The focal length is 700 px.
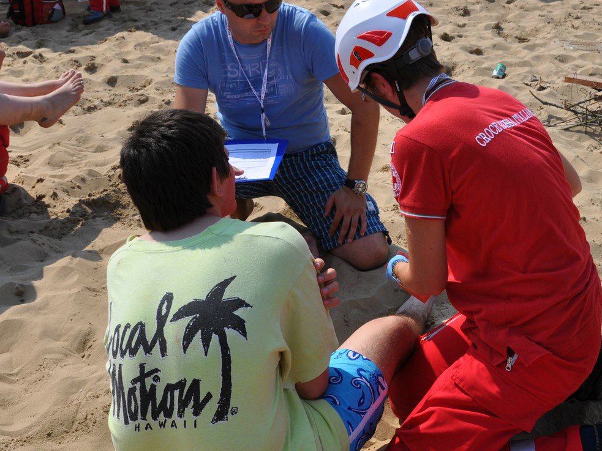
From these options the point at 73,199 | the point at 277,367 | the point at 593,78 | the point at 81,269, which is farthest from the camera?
the point at 593,78

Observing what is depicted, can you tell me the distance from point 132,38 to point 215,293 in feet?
17.0

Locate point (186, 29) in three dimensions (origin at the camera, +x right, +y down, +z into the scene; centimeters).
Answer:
(-108, -186, 665)

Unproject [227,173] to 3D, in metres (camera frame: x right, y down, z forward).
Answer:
(-0.21, -0.15, 2.02)

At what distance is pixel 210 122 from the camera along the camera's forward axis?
2.02m

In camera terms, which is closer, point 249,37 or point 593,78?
point 249,37

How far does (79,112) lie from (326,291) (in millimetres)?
3435

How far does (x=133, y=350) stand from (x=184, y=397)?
0.18 m

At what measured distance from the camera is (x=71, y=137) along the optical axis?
15.5ft

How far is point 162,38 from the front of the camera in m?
6.46

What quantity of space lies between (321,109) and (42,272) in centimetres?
155

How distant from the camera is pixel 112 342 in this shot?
1905 millimetres

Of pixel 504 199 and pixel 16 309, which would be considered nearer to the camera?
pixel 504 199

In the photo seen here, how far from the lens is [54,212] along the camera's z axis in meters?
3.99

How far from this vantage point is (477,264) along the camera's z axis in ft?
6.80

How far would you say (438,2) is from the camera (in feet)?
24.5

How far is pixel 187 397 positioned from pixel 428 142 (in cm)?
93

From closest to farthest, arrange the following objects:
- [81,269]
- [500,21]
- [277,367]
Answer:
[277,367]
[81,269]
[500,21]

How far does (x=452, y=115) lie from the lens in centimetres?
196

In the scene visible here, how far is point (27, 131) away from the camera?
4911mm

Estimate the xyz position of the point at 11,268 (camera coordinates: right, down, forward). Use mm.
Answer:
(-1373, 202, 3490)

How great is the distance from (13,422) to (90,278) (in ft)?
2.99

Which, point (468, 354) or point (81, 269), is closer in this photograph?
point (468, 354)
